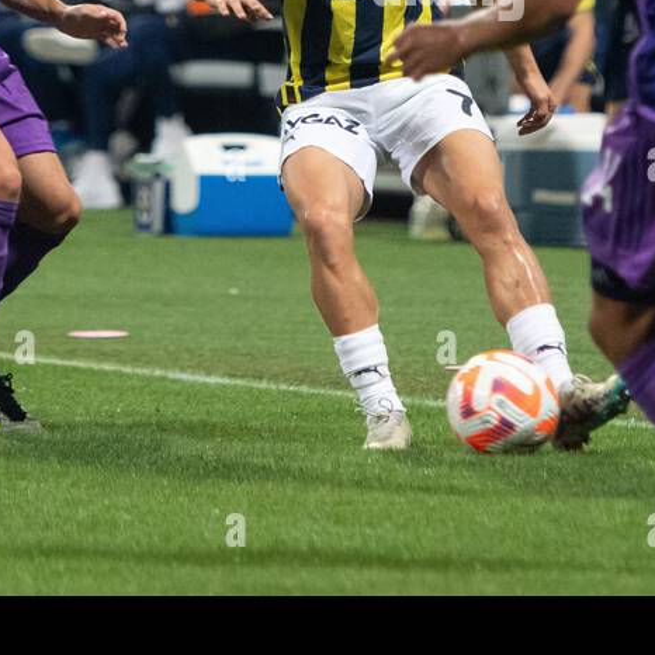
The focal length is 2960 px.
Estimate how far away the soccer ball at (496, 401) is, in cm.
768.8
